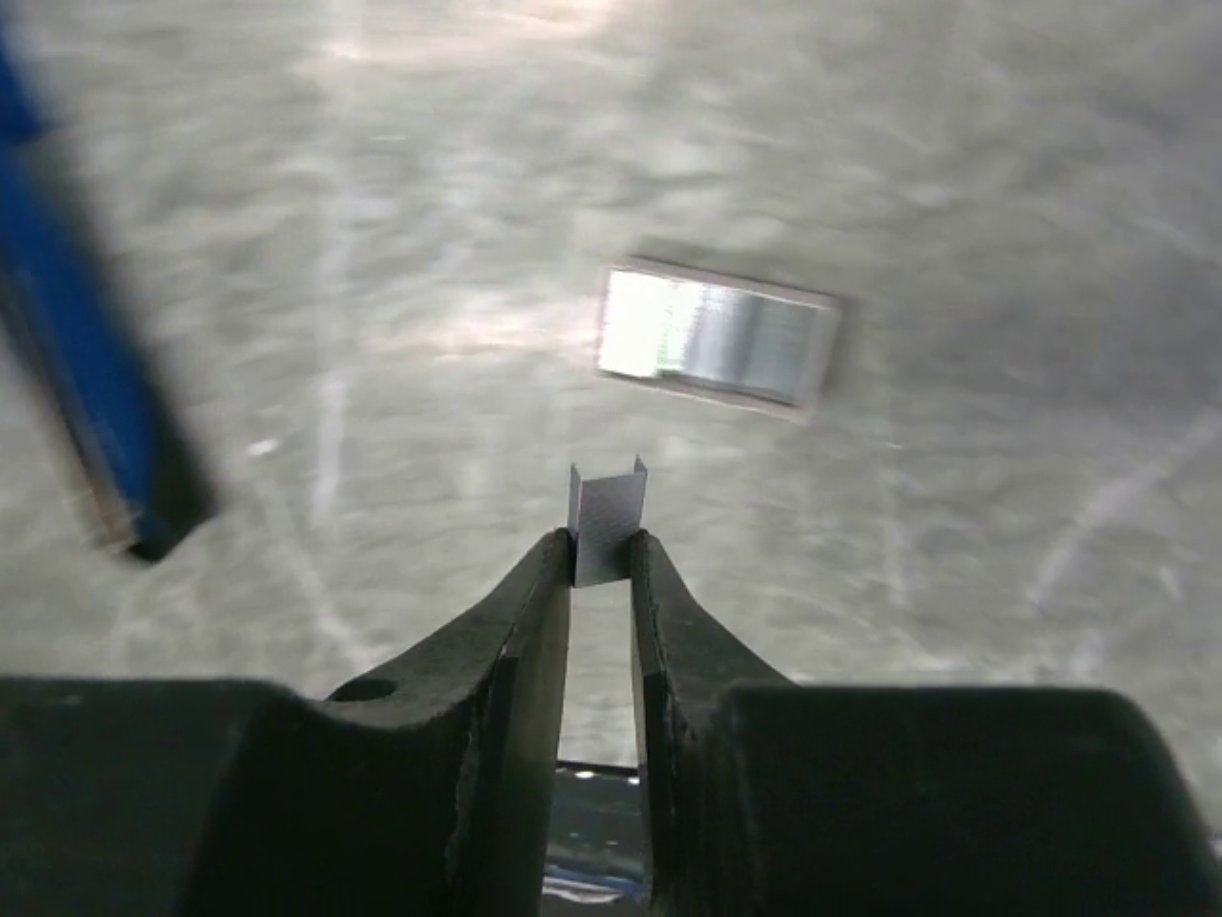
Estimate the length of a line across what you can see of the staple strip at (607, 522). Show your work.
True size ≈ 1.4 cm
Edges: (567, 520), (640, 524)
Size in the image = √((640 − 567)² + (524 − 520)²) = 73 px
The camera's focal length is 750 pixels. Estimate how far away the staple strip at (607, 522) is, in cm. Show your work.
Distance from the camera = focal length × true size ÷ size in the image = 750 × 1.4 ÷ 73 = 14.4 cm
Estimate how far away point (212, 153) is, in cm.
21.0
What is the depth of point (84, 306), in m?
0.234
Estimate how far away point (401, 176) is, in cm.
19.9
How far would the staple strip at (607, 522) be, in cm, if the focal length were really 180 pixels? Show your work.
Distance from the camera = focal length × true size ÷ size in the image = 180 × 1.4 ÷ 73 = 3.5 cm
